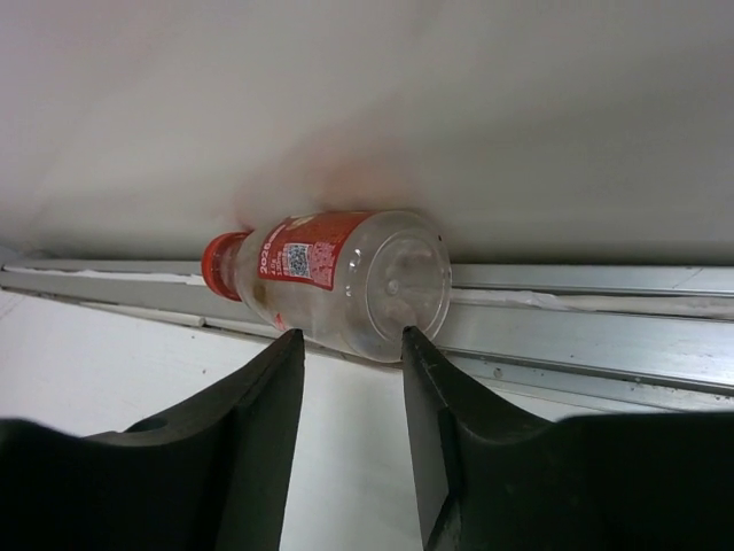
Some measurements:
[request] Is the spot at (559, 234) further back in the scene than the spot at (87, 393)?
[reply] no
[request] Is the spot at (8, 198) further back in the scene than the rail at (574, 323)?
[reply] yes
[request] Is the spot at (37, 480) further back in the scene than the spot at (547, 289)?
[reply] no
